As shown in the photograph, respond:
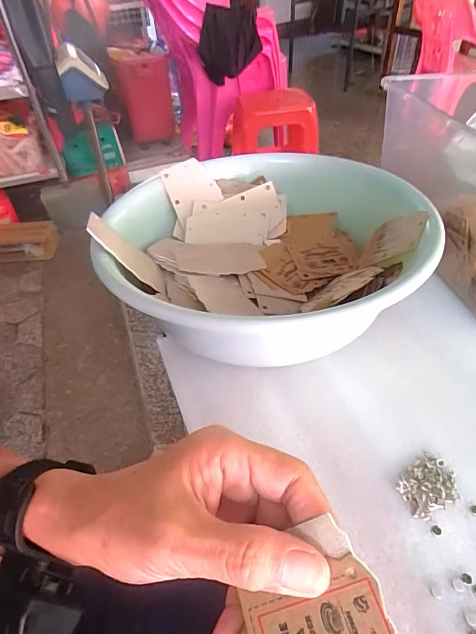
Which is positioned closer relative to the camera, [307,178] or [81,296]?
[307,178]

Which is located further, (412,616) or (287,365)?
(287,365)

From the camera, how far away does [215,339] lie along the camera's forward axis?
0.313 metres

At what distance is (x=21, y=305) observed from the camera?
1.608m

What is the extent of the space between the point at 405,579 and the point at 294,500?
0.434 ft

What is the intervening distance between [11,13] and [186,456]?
1.896m

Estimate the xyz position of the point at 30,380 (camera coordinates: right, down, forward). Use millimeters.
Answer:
(-706, 216, 1342)

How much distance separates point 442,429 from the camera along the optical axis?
30.5 centimetres

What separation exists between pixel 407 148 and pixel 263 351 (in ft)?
1.559

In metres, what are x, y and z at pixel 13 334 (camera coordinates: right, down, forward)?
(-0.839, 0.069, 1.485)

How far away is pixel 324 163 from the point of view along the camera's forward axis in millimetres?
462

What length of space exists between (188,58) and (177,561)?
2.157m

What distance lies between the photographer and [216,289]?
388mm

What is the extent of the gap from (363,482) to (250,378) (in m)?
0.122

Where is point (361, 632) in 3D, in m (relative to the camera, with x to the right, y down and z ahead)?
(0.045, 0.114, 0.139)

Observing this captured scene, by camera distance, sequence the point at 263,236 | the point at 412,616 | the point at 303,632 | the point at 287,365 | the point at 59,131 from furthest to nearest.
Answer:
the point at 59,131, the point at 263,236, the point at 287,365, the point at 412,616, the point at 303,632

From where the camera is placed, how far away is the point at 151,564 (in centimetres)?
15.5

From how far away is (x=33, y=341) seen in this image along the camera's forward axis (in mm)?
1469

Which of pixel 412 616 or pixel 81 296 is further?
pixel 81 296

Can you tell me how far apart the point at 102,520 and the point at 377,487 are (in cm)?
19.4

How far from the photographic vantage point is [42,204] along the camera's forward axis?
196.8cm

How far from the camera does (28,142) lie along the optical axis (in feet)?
5.699

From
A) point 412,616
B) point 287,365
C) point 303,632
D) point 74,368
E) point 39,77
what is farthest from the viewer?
point 39,77
